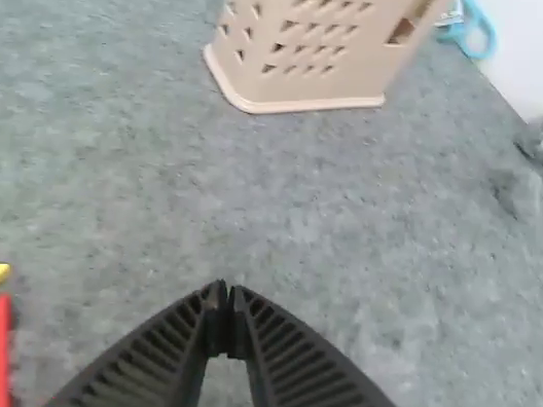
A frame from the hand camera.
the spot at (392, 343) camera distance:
10 inches
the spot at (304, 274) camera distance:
10 inches
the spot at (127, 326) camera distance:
8 inches
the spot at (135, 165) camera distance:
10 inches
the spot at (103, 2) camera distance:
13 inches
